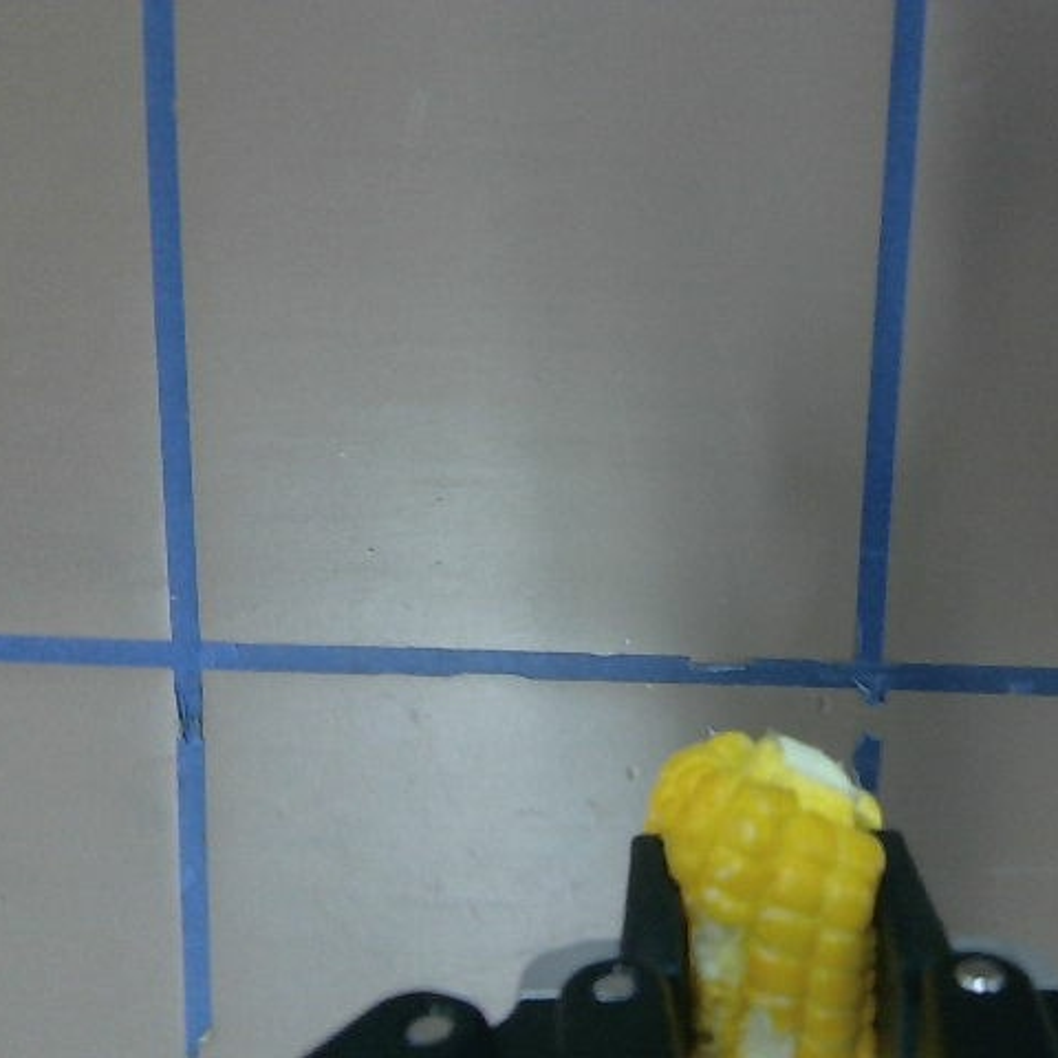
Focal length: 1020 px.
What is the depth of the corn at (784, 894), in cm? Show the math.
True span ≈ 2.5 cm
Opposite edges: (684, 894), (873, 894)
Span in the image = 873 − 684 = 189 px
Depth = focal length × true span / span in the image = 1020 × 2.5 / 189 = 13.5 cm
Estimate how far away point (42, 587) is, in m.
0.354
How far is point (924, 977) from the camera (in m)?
0.117
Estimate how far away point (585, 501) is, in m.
0.348
